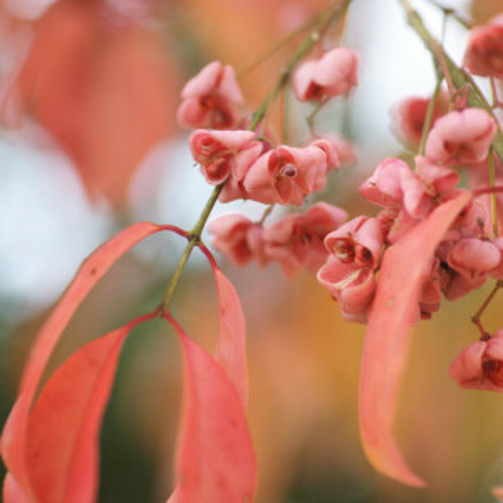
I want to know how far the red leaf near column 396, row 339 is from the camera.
146 millimetres

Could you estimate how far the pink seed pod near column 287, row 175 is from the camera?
180 millimetres

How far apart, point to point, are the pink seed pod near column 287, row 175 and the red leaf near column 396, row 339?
43 millimetres

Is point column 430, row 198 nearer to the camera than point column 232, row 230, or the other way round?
point column 430, row 198

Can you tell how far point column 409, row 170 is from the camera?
167 millimetres

